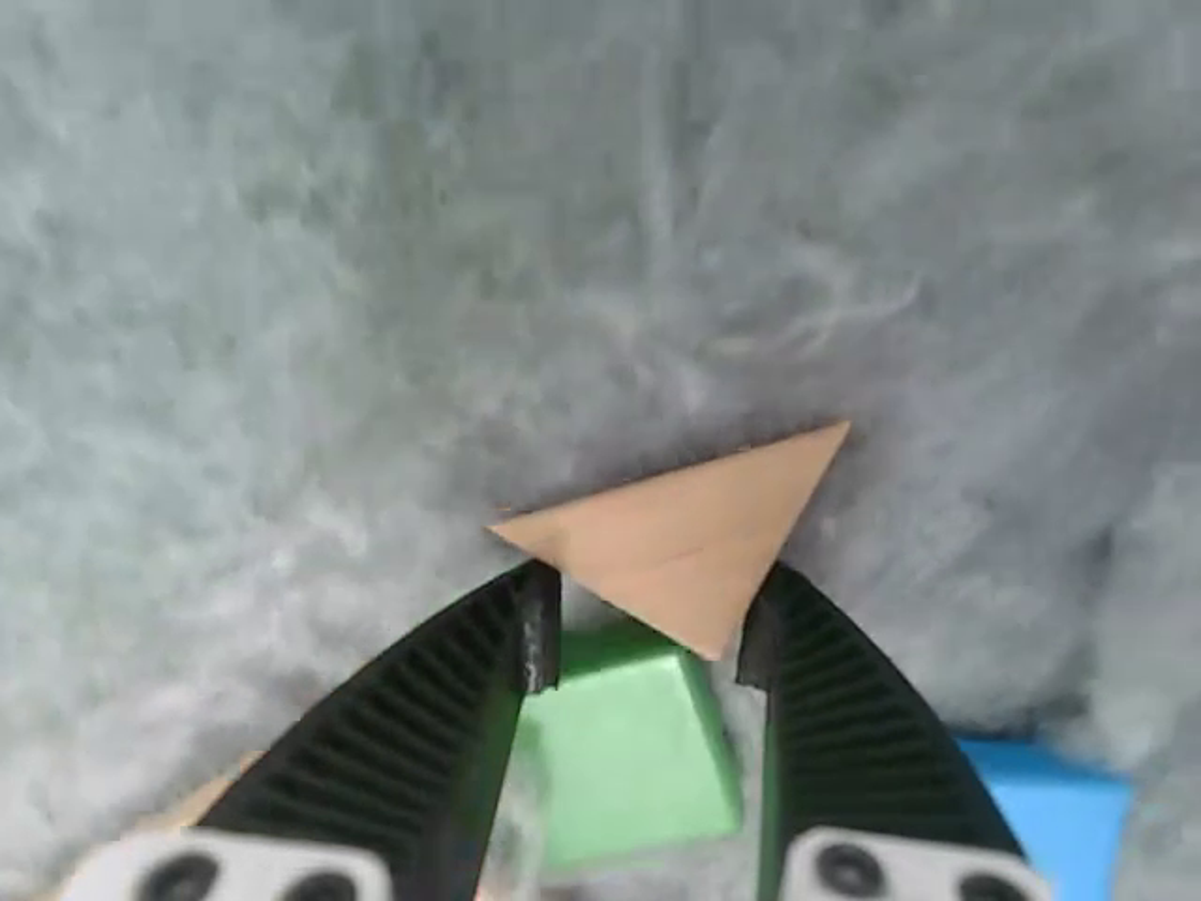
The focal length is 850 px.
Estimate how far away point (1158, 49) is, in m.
0.087
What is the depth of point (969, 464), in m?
0.109
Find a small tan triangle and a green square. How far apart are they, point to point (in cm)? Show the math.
Small tan triangle: at (685, 526), depth ≈ 11.0 cm
Green square: at (627, 749), depth ≈ 12.9 cm
Gap across the image ≈ 3.6 cm
Depth gap = 12.9 - 11.0 = 1.9 cm
Total distance = √(gap across the image² + depth gap²) = √(3.6² + 1.9²) = 4.1 cm
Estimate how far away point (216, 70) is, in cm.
9.8
